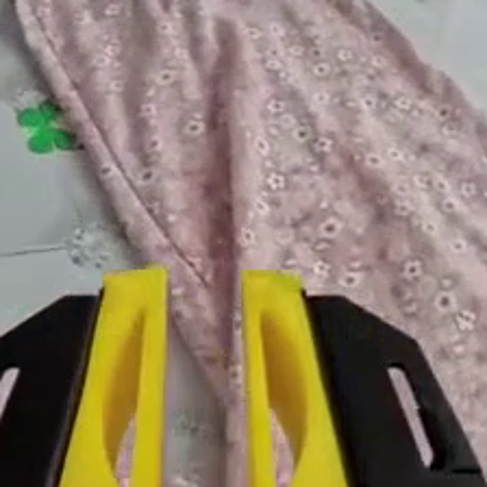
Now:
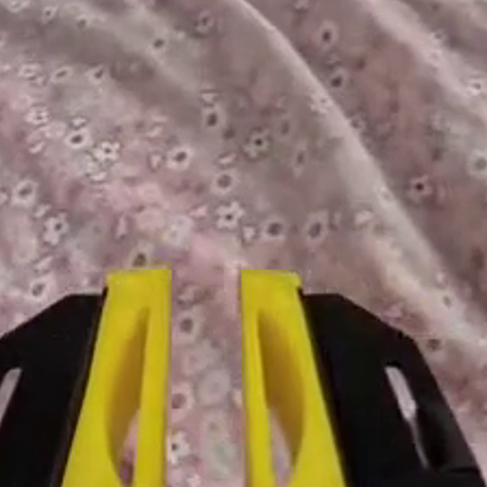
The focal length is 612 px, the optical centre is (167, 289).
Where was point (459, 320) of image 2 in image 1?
out of view
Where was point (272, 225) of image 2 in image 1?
out of view
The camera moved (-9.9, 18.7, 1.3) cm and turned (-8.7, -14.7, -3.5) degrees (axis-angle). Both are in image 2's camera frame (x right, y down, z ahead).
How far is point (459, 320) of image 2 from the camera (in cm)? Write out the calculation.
Same point in image 1: out of view, so can't triangulate
Depth ≈ 22.9 cm
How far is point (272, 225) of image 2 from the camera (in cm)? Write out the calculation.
Same point in image 1: out of view, so can't triangulate
Depth ≈ 25.0 cm
